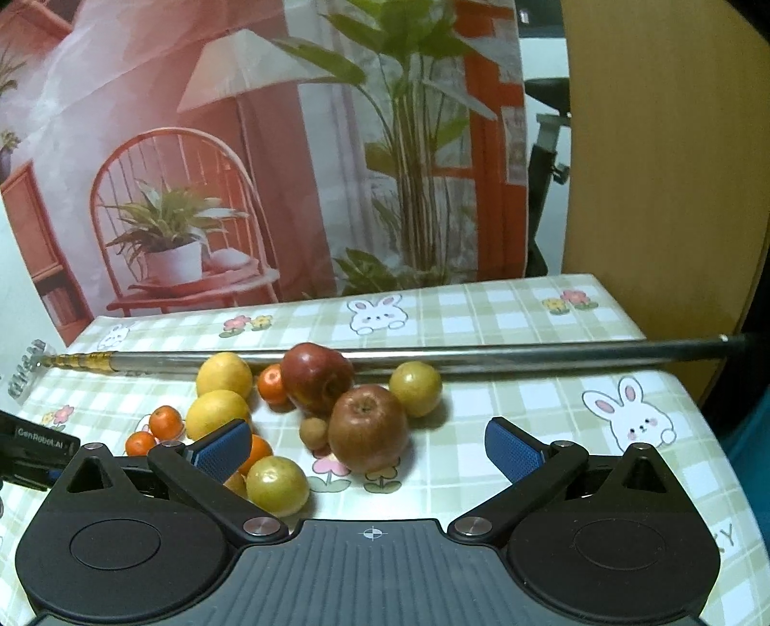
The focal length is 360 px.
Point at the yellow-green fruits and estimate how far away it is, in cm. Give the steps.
Position in the image: (415, 388)
Edge pixels: (402, 363), (434, 410)
Size in the image = sqrt((434 - 402)^2 + (410 - 363)^2) = 57 px
True size: about 4.9 cm
Distance = focal length * true size / size in the image = 360 * 4.9 / 57 = 30.9 cm
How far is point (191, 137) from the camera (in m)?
0.532
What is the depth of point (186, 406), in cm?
36.8
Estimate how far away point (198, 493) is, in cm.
6.5
